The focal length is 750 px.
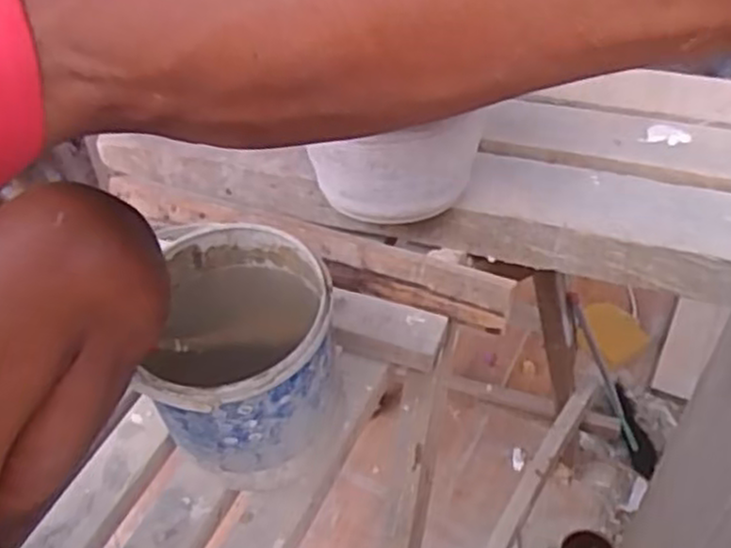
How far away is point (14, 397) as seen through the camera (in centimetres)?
43.2

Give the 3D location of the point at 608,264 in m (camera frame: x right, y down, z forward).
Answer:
(0.247, -0.010, 0.770)

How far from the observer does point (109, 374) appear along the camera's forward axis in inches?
19.36

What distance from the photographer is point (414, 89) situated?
9.03 inches

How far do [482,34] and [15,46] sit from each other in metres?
0.159

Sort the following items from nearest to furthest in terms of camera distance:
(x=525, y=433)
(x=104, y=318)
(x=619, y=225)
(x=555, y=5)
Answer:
(x=555, y=5) → (x=104, y=318) → (x=619, y=225) → (x=525, y=433)

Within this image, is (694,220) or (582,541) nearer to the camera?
(694,220)

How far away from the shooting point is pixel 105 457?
0.735m

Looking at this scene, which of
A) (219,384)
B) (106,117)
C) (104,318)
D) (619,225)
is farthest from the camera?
(619,225)

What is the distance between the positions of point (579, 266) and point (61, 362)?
528 millimetres

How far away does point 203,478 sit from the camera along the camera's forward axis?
719 mm

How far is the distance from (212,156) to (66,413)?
45.6cm

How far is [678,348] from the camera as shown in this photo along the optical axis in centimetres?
233.5

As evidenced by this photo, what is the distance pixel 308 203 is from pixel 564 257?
291mm

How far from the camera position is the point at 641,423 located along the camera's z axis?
6.611 ft

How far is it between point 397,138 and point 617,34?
0.503 meters

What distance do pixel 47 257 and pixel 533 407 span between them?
159.3 cm

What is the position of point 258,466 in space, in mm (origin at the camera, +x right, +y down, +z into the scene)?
(-95, 171, 665)

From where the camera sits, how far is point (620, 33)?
189 mm

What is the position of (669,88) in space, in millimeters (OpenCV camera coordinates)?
(368, -224, 916)

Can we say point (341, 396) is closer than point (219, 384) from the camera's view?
No

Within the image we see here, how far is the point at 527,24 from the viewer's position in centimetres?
19.8

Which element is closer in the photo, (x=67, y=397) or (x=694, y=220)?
(x=67, y=397)
